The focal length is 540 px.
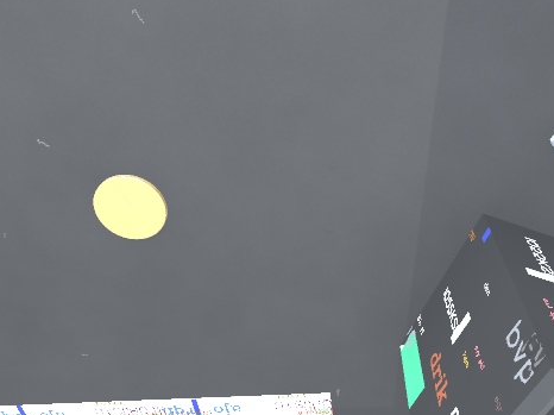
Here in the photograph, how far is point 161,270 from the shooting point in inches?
8.16

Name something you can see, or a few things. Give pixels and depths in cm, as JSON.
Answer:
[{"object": "box", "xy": [535, 370], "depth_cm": 12.9}, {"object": "coin", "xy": [130, 207], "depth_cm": 19.1}]

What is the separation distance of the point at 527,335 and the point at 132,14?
0.140 metres

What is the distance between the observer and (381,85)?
0.162 meters

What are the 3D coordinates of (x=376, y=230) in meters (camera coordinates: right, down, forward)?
(0.035, 0.008, 0.189)

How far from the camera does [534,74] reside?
0.156 m

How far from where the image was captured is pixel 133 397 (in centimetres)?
24.8

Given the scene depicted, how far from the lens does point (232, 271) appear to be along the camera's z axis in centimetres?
20.4

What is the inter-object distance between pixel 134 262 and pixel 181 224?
27 millimetres

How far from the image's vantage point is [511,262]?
0.522 ft

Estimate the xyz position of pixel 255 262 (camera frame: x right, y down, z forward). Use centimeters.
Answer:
(-0.8, 2.0, 20.1)

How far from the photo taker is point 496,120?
0.538 feet

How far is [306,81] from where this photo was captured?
163mm
